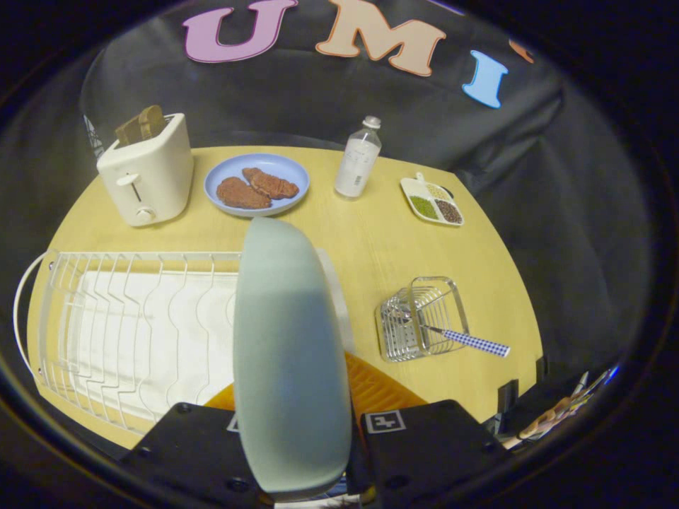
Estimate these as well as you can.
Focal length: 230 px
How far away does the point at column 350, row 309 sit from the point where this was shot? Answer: The depth is 33.1 centimetres.
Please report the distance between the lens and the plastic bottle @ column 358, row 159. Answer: Estimated at 39.8 centimetres.
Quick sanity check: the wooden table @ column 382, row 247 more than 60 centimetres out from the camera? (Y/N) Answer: N.
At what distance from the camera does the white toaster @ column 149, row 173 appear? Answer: 21.9 centimetres.
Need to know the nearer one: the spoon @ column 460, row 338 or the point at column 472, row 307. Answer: The spoon @ column 460, row 338, it seems.
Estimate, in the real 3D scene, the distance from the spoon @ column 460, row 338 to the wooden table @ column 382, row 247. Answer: Best guess: 24.7 centimetres.
